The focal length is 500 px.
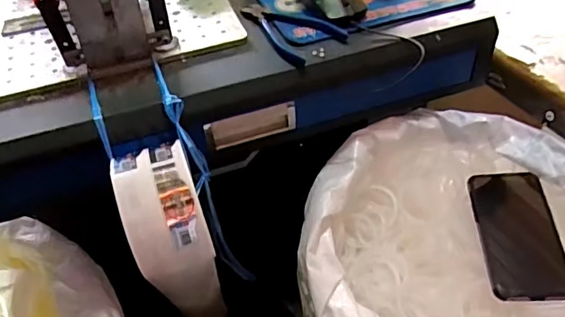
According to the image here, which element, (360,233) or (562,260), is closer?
(562,260)

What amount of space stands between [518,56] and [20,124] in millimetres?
608

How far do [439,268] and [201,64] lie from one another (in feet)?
1.187

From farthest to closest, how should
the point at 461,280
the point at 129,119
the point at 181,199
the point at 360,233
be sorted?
the point at 360,233, the point at 461,280, the point at 129,119, the point at 181,199

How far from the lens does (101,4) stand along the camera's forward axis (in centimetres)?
50.6

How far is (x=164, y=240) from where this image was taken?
46.2cm

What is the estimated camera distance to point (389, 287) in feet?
1.857

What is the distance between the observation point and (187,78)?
21.54 inches

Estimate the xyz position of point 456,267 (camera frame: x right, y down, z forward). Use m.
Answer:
(0.204, 0.127, 0.580)

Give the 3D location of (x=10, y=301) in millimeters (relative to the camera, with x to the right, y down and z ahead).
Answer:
(-358, 188, 648)

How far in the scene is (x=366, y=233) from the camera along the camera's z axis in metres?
0.633

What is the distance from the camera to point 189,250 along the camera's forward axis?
0.477m

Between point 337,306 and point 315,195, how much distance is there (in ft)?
0.431

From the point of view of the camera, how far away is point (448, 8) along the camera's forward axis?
62.2 centimetres

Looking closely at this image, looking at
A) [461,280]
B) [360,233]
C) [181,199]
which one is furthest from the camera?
[360,233]

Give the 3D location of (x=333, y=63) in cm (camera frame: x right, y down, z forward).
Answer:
(5.7, -10.5, 55.2)

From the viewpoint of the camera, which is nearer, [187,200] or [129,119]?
[187,200]

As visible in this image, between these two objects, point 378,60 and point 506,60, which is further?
point 506,60

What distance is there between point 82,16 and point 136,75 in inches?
3.17

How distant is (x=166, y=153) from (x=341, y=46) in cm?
23.6

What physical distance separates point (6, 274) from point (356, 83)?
526 millimetres

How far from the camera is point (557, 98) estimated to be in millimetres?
605

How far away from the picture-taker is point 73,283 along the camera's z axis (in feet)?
2.194
